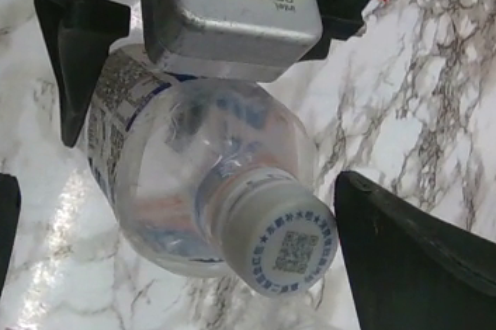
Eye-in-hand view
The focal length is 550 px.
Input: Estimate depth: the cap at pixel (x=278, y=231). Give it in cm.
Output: 13.9 cm.
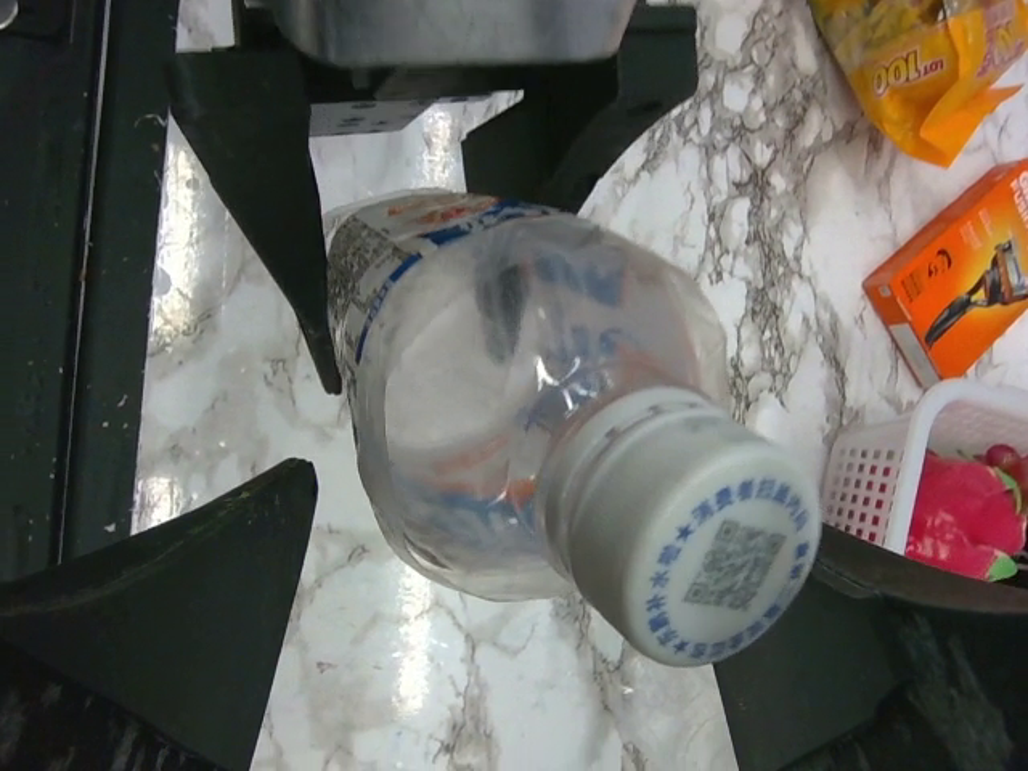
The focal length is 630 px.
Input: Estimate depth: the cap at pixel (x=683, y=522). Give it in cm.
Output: 6.4 cm.
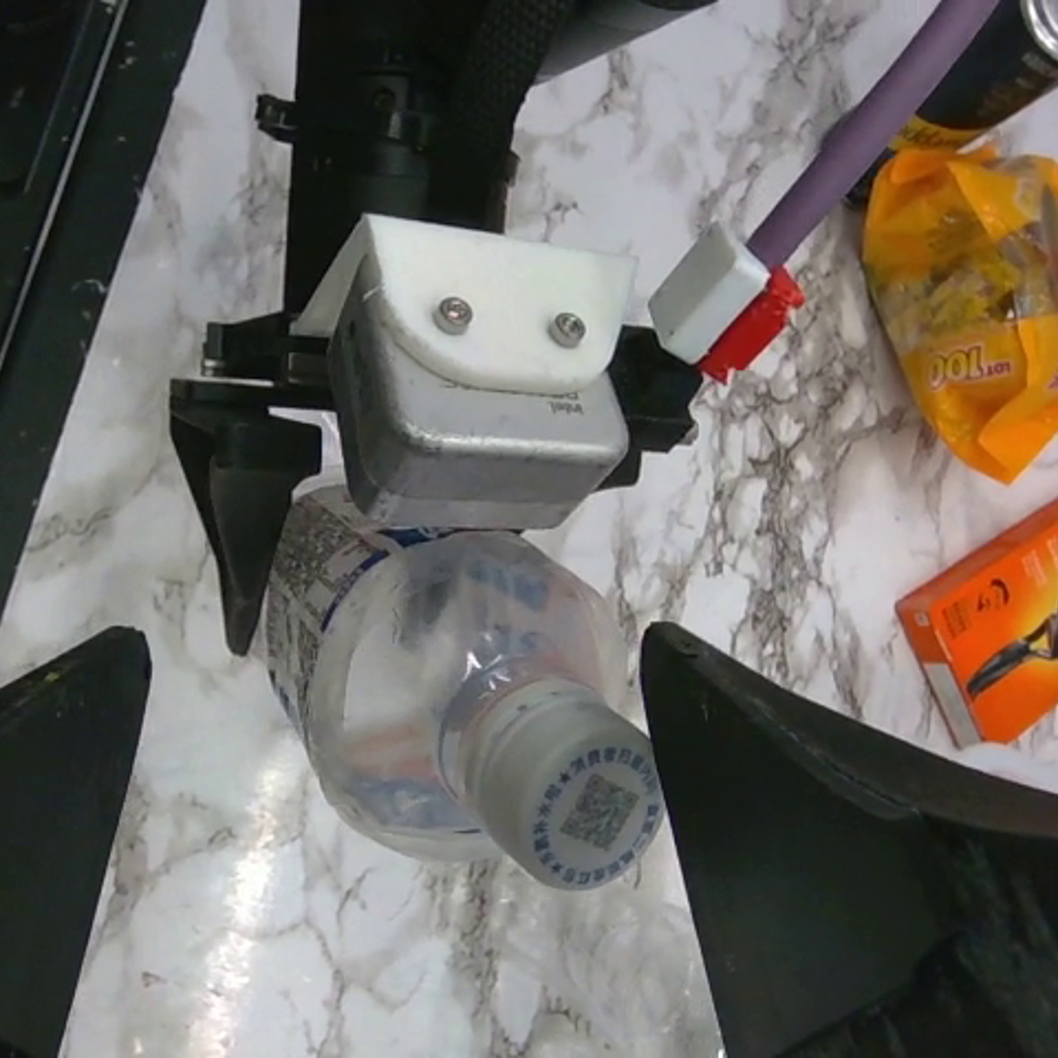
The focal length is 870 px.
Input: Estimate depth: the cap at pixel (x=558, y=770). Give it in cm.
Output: 13.5 cm.
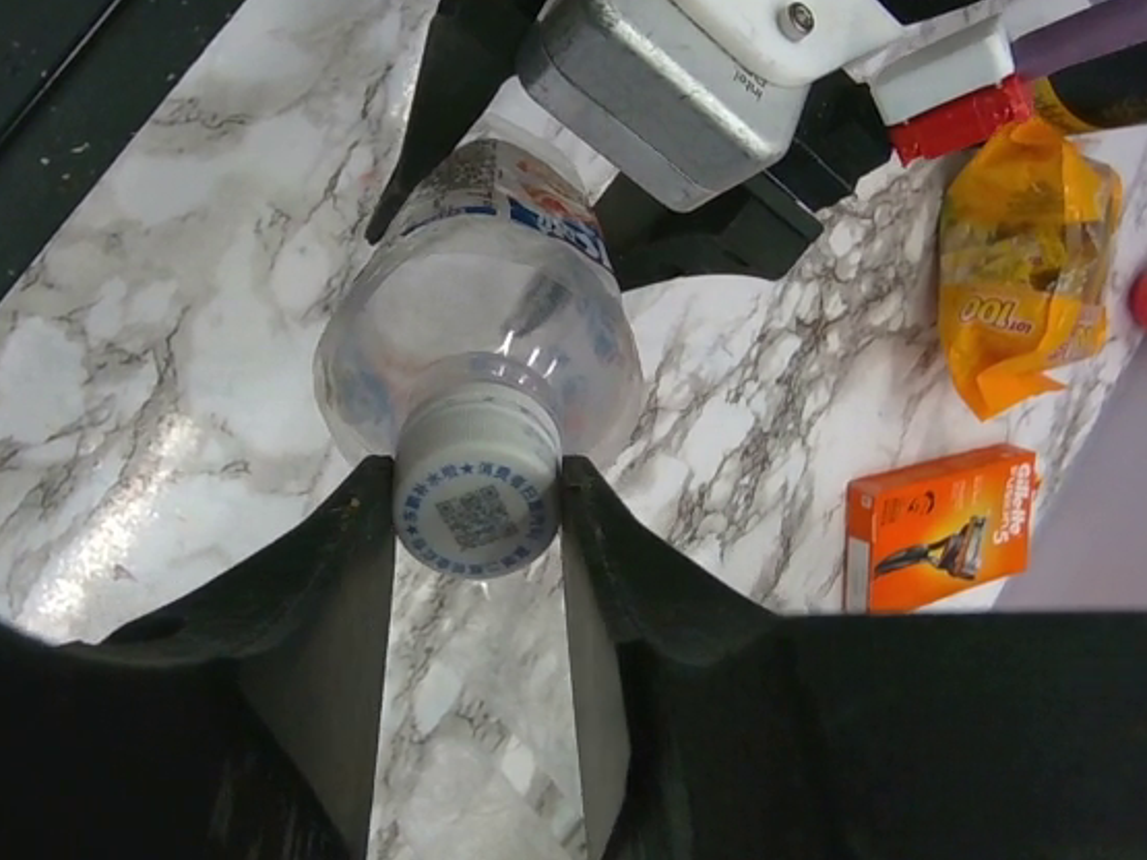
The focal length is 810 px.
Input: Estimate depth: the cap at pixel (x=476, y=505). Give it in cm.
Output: 13.8 cm.
